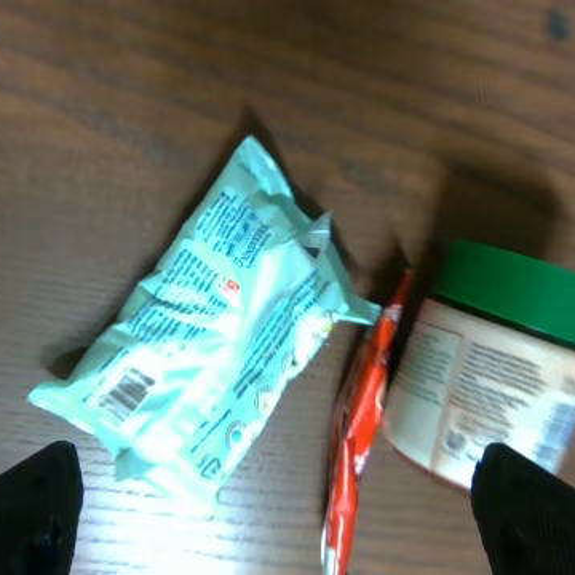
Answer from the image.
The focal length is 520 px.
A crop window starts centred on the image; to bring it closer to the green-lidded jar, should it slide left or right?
right
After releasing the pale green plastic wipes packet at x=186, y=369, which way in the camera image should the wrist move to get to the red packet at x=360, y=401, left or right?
right
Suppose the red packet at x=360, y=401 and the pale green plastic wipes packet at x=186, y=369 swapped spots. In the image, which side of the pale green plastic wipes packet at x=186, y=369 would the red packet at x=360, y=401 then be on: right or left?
left
